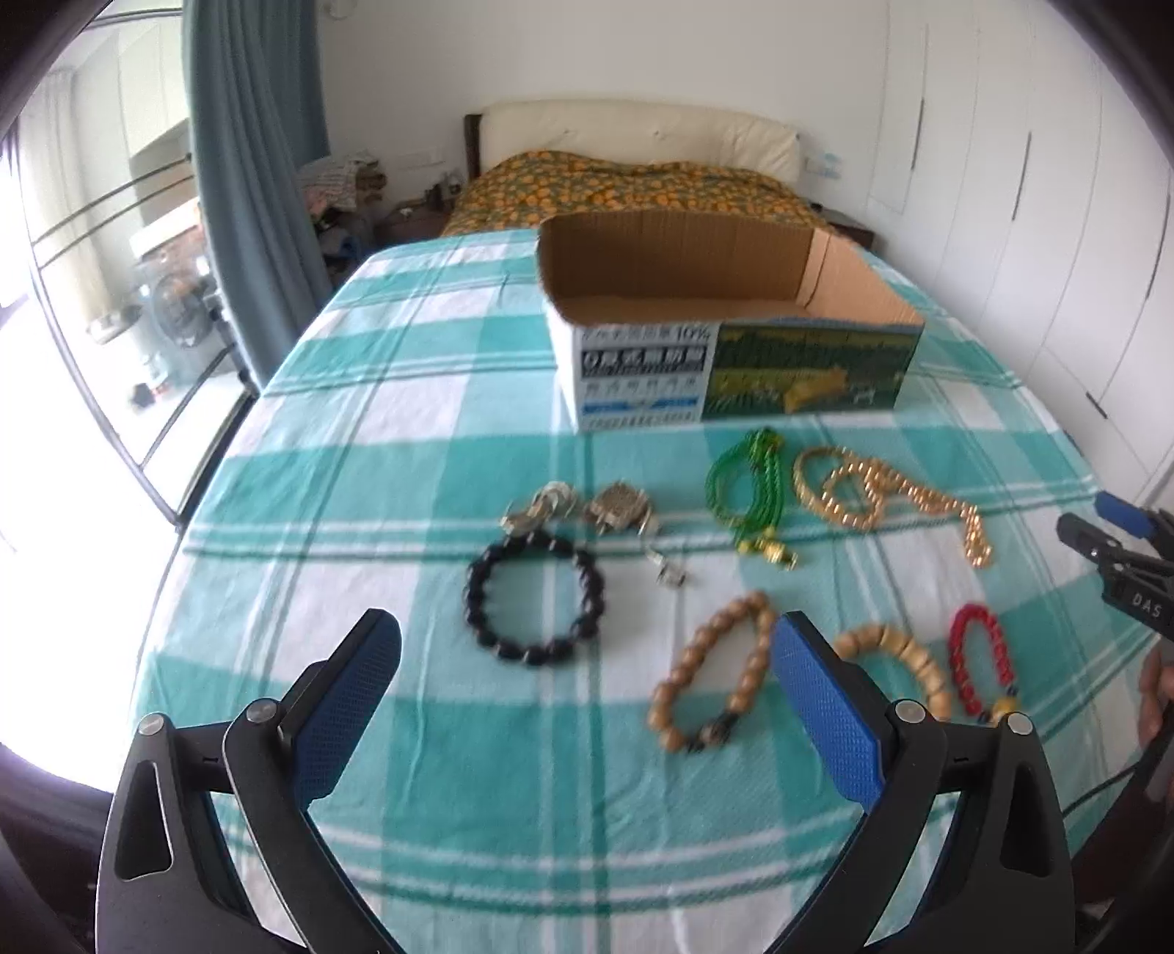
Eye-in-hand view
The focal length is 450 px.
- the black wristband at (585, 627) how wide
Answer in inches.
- approx. 2.7 in
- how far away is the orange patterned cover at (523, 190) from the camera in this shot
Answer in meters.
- approx. 1.653 m
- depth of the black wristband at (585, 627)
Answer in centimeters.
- approx. 20.1 cm
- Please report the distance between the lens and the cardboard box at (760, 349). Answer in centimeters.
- approx. 26.2 cm
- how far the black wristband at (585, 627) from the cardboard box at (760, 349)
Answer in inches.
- approx. 7.7 in
